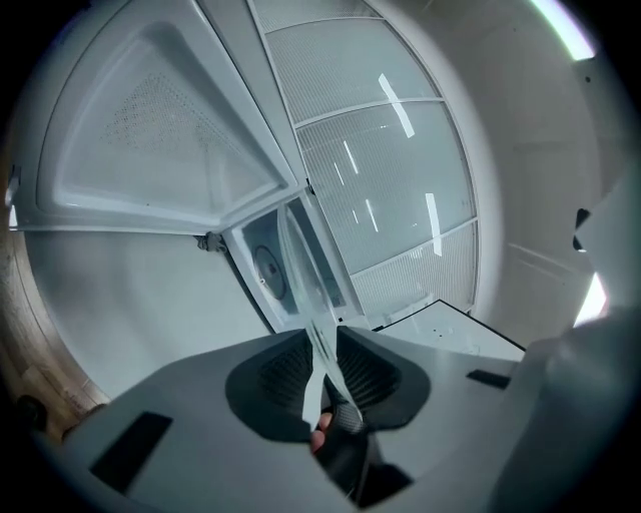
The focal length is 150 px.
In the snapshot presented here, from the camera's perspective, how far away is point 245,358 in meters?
0.06

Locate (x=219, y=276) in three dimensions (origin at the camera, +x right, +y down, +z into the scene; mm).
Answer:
(-217, 43, 290)

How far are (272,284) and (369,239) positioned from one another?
2.471 feet

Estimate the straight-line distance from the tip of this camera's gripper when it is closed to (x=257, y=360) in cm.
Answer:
6.2

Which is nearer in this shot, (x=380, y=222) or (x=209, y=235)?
(x=209, y=235)

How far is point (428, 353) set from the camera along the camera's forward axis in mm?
60

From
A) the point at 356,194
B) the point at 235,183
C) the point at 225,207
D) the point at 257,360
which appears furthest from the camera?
the point at 356,194

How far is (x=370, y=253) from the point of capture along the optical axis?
3.342 ft

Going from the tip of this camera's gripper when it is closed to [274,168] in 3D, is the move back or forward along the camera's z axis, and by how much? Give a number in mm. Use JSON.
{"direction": "forward", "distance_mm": 70}

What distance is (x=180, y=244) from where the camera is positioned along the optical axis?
0.21 meters

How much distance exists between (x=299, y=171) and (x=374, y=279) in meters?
1.01

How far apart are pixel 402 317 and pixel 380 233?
0.78 metres

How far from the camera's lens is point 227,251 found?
1.132ft

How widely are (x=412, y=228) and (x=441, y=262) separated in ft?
1.42

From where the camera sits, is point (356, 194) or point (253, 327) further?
point (356, 194)

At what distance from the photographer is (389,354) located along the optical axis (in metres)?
0.07

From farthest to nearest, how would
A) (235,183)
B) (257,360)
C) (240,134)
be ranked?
(235,183), (240,134), (257,360)

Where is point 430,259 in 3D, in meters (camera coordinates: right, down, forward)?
(0.869, 0.023, 1.050)

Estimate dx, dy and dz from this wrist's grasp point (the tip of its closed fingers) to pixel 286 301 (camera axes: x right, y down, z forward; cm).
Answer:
(-11.4, 8.8, 34.7)

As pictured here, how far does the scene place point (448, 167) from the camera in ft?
2.77

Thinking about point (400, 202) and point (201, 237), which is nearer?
point (201, 237)

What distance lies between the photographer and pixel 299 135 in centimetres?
78.2

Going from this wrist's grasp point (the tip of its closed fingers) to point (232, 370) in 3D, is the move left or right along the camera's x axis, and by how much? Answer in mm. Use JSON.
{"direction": "left", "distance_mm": 47}

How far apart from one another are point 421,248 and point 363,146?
830 mm

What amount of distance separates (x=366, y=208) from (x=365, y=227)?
0.408 ft

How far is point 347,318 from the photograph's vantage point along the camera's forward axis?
35.5 cm

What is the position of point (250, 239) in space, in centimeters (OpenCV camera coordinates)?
(-19.0, -4.4, 39.0)
